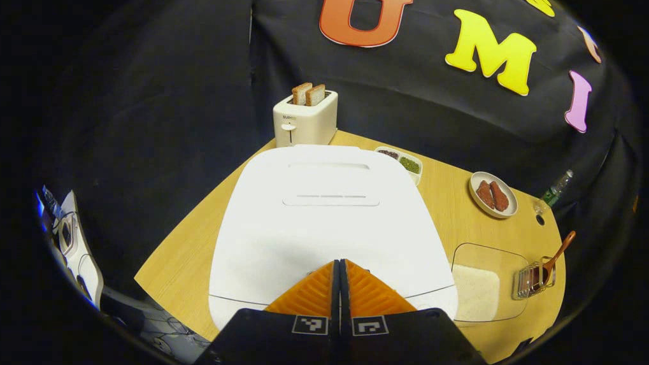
please estimate depth for the spot at x=176, y=199
(Unit: centimetres) Leave out the unit.
Answer: 65.0
How far is the plate at x=493, y=194 from where the picture was taken, in centimetres? Leave out the unit.
Answer: 44.2
Is the cream toaster at x=306, y=118 further away from the camera than the white rice cooker at x=328, y=223?
Answer: Yes
So how far away from us is the spot at x=310, y=74 in this picture, in centimetres? Leave out the unit.
Answer: 62.5
Estimate the distance from the camera to the spot at x=176, y=202. (Unit: centimetres) Leave out the unit.
Answer: 65.0
Which has the larger distance to the camera, the spot at x=266, y=53 or the spot at x=296, y=132?
Answer: spot at x=266, y=53
the depth at the spot at x=246, y=279, in centimetres? Leave out the unit.
Answer: 14.6
Measure how far the cream toaster at x=306, y=118 and the plate at x=493, y=194 are from each other. (Unit: centimetres) Leave out the unit.
Answer: 57.0
